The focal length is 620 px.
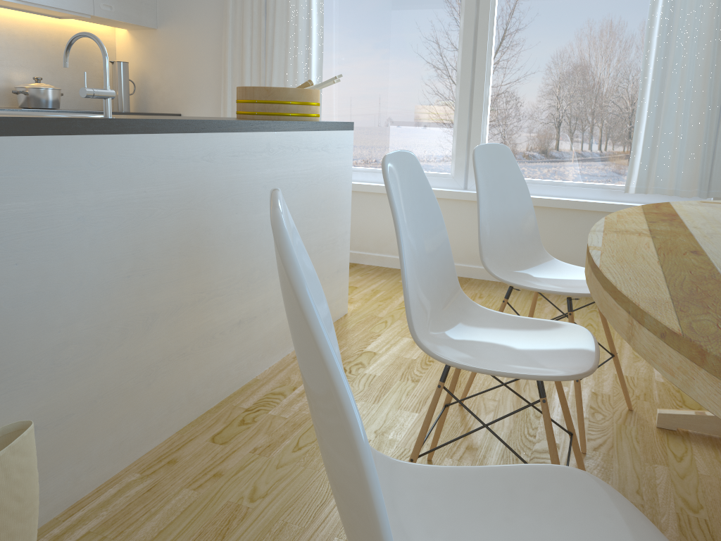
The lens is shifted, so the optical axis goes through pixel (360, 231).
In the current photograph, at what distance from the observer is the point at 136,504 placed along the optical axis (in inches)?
61.6

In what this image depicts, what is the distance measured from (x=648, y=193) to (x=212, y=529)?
2.86m

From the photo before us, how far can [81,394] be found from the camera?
60.7 inches

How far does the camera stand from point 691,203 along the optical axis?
2.09m

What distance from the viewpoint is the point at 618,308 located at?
3.17 ft

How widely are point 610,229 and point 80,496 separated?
4.86 feet

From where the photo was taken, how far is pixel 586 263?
133 cm

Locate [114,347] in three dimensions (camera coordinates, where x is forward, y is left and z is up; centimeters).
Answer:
(163, 65, -31)

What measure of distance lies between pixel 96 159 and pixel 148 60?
3.40m

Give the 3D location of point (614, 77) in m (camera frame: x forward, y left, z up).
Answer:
(3.54, -1.44, 0.87)

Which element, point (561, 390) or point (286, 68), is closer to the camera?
point (561, 390)

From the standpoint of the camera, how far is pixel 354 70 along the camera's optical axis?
13.5 ft

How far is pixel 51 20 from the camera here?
4146 mm

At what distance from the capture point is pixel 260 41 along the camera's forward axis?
4.14 meters

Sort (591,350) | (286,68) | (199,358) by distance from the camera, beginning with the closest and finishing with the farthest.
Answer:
(591,350), (199,358), (286,68)

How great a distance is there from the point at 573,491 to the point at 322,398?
21.1 inches

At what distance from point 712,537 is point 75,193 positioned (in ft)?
5.71

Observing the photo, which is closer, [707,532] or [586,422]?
[707,532]

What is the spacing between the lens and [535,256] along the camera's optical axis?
2.30m

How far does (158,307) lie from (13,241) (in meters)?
0.52

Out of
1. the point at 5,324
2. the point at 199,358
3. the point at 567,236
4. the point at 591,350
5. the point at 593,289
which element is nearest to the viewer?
the point at 593,289

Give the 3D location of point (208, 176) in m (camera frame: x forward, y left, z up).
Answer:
(1.94, 0.47, 0.17)
